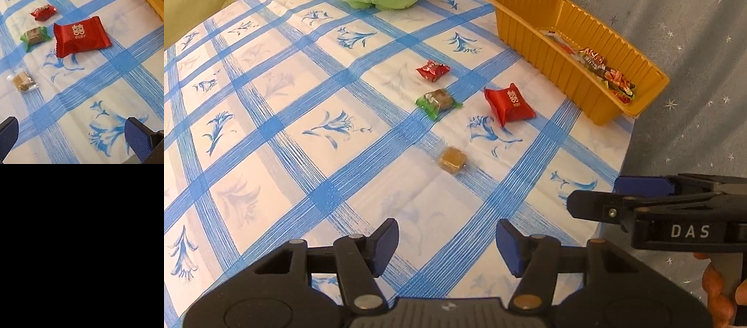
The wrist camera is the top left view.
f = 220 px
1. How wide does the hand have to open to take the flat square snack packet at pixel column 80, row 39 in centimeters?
3.7 cm
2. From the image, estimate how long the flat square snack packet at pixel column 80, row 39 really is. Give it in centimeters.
6.3 cm
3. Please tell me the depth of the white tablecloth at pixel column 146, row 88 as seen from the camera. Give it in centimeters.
21.8 cm
